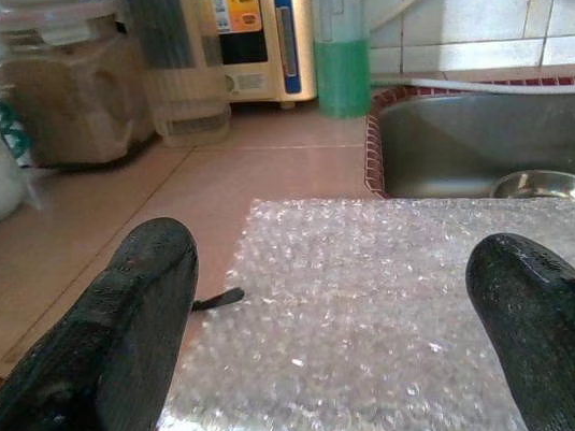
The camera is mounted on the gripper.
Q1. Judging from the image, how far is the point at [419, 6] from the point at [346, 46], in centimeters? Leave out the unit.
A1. 20.8

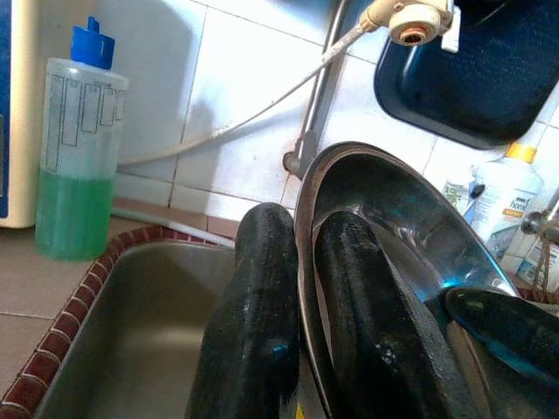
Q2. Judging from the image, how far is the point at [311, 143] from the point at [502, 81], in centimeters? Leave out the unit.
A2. 29.7

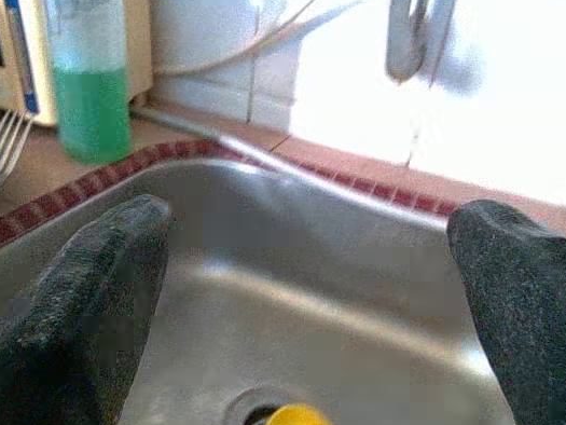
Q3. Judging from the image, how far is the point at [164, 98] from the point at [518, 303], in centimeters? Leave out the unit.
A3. 51.7

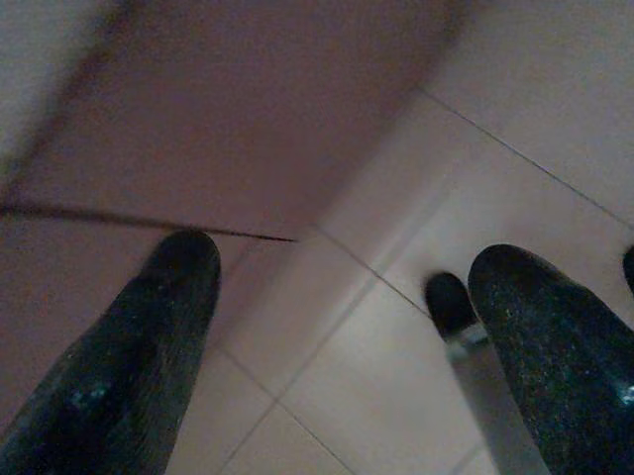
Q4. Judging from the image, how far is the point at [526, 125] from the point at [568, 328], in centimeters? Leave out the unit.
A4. 63.8

